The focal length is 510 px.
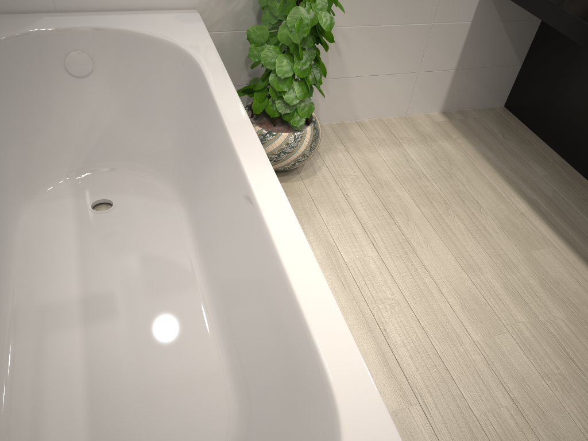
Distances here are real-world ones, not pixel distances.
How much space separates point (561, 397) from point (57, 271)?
1.84 meters

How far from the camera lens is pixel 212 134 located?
1717 millimetres

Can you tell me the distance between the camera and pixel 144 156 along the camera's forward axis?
7.47ft

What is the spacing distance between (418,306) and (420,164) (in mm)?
939

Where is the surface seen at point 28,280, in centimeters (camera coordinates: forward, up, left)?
(183, -28, 95)

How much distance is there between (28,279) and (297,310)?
1.21m

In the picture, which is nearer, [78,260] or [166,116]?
[78,260]

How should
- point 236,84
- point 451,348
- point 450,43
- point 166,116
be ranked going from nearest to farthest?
point 451,348
point 166,116
point 236,84
point 450,43

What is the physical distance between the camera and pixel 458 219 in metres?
2.38

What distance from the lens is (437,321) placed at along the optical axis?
193 centimetres

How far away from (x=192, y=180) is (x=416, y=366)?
112cm

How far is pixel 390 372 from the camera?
5.74 feet

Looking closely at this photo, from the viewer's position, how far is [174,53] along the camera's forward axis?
6.39 ft

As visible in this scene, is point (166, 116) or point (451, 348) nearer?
point (451, 348)

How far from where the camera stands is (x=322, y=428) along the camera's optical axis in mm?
970

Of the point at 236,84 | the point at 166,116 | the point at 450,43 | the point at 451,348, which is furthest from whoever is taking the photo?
the point at 450,43

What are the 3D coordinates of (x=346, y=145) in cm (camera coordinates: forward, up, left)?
(273, 31, -28)

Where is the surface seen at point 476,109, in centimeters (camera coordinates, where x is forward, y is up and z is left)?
(317, 59, -113)

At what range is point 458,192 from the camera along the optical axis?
253 centimetres

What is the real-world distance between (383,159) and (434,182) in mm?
287

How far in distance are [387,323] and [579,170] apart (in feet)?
5.27

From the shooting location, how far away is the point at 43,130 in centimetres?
209
